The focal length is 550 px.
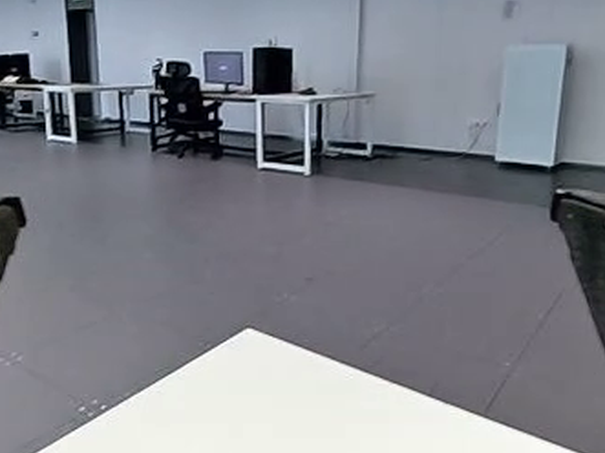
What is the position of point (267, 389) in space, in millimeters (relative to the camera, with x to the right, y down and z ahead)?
(-33, 153, 534)

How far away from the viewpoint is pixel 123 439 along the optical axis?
1.534ft

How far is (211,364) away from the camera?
577 mm

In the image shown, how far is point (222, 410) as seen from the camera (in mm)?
507

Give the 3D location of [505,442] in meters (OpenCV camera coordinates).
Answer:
(0.163, 0.173, 0.453)

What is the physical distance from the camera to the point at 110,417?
494mm

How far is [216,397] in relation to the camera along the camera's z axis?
52.5cm

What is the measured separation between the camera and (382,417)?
19.29 inches

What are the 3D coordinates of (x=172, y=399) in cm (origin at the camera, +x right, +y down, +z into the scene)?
(-11.9, 15.7, 52.2)

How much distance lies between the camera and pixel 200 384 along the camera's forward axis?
54.5 cm

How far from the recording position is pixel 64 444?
18.18 inches

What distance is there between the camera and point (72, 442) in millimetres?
464
